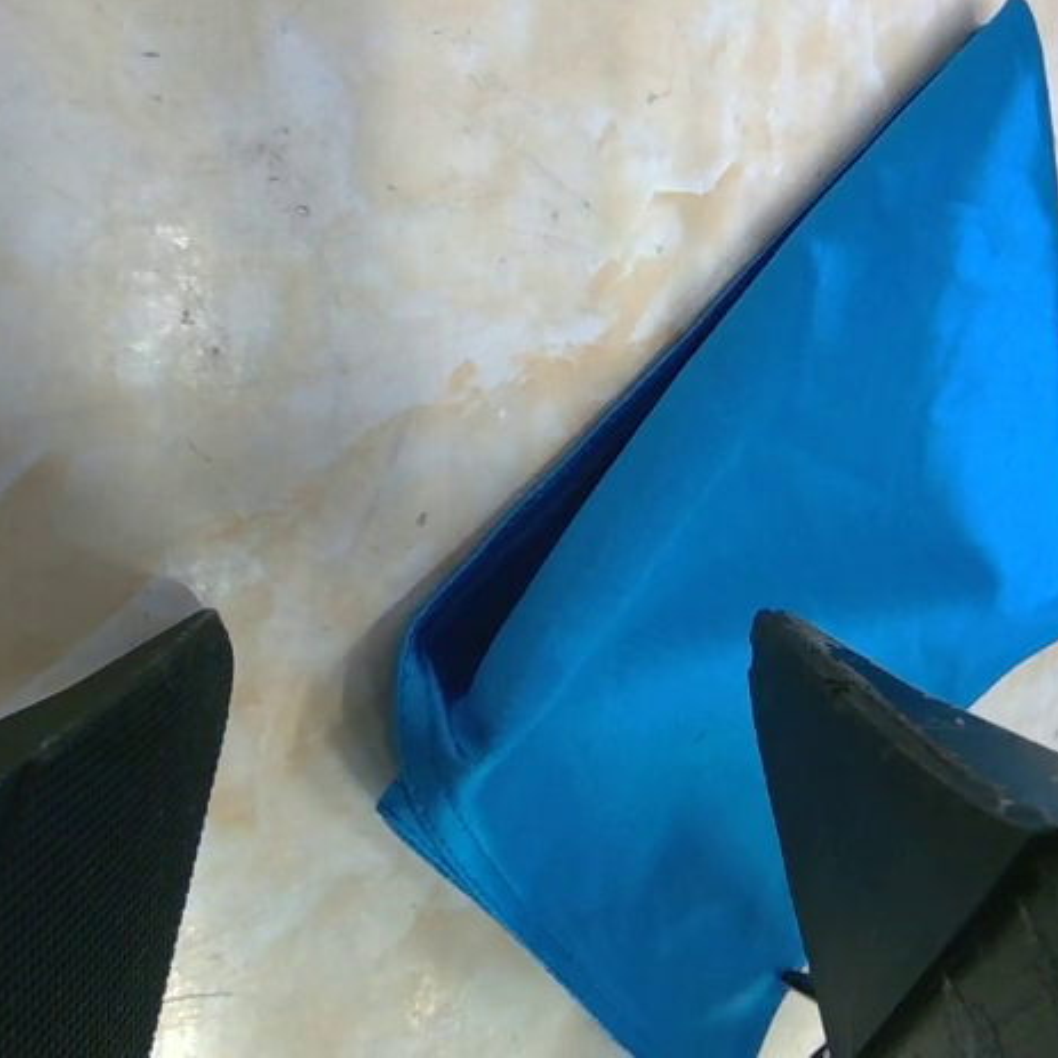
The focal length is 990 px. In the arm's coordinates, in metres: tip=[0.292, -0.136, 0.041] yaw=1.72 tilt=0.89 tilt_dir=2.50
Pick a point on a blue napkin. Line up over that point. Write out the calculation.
Blue napkin: pixel (823, 474)
Spot straight below the gripper: (370, 583)
Error right in the image ~ 0.139 m
Error up in the image ~ -0.003 m
Image right, in the arm's axes = (cos(yaw), sin(yaw)) = (cos(1.72), sin(1.72)) = (-0.149, 0.989)
Image up, in the arm's axes = (-sin(yaw), cos(yaw)) = (-0.989, -0.149)
Move = error right * image right + error up * image up = 0.139 * (-0.149, 0.989) + (-0.003) * (-0.989, -0.149) = (-0.018, 0.138) m
New position = tip + move = (0.292, -0.136) + (-0.018, 0.138) = (0.274, 0.002) m
Length of the move = sqrt((-0.018)**2 + 0.138**2) = 0.139 m
Lined up before moving (within 0.02 m)? 0.139 >= 0.02, so no
